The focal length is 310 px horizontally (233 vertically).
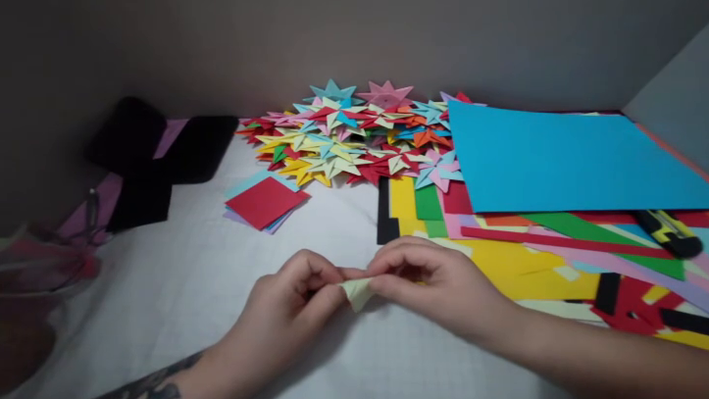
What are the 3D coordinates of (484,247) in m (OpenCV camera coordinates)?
(0.136, 0.063, 0.339)

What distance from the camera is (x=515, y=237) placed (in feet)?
1.12

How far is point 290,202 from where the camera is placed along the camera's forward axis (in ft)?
1.27

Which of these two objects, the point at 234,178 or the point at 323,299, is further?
the point at 234,178

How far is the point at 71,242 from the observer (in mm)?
373

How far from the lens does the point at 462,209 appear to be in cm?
36.8

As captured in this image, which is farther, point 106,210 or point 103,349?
point 106,210

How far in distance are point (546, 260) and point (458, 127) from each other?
222mm

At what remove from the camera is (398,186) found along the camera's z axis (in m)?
0.40

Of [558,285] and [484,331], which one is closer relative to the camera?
[484,331]

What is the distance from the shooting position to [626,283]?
0.32m

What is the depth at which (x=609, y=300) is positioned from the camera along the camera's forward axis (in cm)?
31.2

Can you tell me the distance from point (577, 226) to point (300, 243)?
30.3 cm

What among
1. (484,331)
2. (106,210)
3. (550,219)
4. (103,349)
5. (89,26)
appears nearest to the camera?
(484,331)

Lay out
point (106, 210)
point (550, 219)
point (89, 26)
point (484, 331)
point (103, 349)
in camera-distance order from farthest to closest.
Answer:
point (89, 26)
point (106, 210)
point (550, 219)
point (103, 349)
point (484, 331)

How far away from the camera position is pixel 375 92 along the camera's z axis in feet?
1.41

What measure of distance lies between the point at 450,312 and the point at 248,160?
1.126 ft

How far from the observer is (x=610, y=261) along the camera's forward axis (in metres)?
0.33

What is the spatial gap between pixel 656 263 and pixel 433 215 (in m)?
0.23

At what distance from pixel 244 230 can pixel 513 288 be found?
288 millimetres

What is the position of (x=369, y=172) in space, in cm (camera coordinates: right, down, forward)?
(2.0, -4.7, 40.2)

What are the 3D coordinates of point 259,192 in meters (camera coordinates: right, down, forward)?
(-0.119, -0.014, 0.399)

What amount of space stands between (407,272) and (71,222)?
39.4 cm
